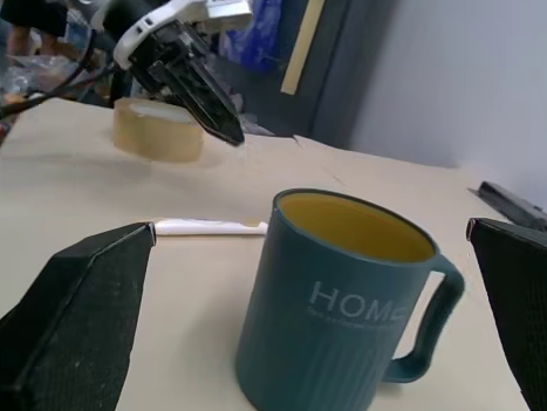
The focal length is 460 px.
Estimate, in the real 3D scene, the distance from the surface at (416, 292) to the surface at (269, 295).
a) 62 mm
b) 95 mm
a) 62 mm
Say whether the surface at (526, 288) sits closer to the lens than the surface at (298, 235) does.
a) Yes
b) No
a) Yes
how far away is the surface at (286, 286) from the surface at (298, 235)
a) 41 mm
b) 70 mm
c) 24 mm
c) 24 mm
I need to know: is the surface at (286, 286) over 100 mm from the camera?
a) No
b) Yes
b) Yes
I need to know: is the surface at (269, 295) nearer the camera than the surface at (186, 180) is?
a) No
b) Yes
b) Yes
